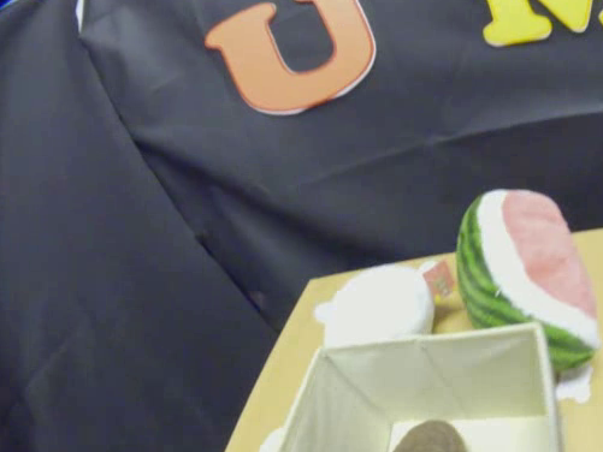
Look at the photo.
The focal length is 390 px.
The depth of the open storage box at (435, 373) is 29 centimeters.
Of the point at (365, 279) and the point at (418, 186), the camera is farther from the point at (418, 186).
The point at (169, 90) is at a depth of 82 centimeters.
